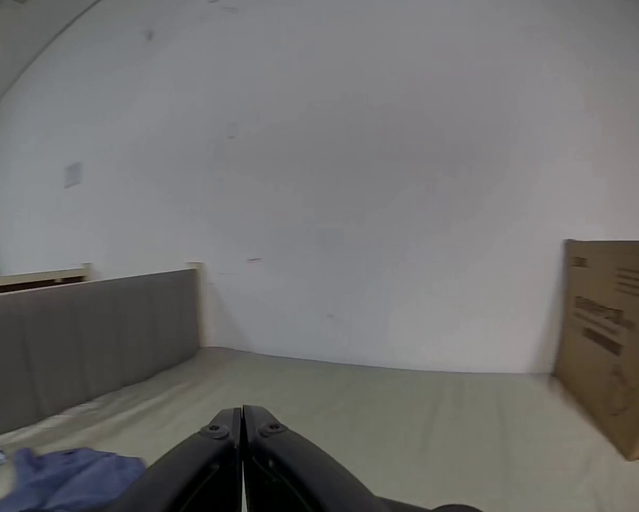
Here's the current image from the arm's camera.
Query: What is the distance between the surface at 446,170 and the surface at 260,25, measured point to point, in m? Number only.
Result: 1.065
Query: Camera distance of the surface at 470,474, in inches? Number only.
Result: 18.3
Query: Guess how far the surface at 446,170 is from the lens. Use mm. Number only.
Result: 1028
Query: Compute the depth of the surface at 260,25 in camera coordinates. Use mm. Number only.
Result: 1162
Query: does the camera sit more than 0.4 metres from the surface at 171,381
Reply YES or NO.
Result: YES.
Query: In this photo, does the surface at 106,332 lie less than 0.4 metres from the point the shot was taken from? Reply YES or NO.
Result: NO.
